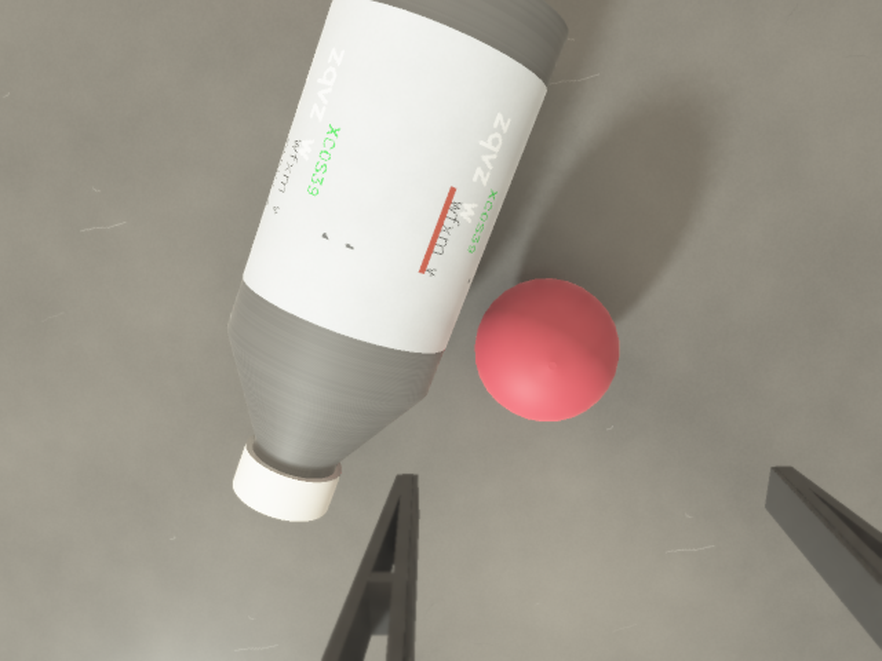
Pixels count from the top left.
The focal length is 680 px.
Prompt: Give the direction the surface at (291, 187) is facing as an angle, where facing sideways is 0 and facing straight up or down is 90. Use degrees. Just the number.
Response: 48

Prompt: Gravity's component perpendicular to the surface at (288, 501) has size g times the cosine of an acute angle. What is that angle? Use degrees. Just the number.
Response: 19

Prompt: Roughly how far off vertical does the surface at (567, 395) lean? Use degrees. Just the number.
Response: 61

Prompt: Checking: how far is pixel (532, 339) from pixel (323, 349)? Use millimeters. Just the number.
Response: 56

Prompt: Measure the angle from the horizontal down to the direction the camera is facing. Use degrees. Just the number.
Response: 79

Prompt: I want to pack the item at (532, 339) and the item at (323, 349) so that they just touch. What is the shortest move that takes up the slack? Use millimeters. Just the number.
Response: 8

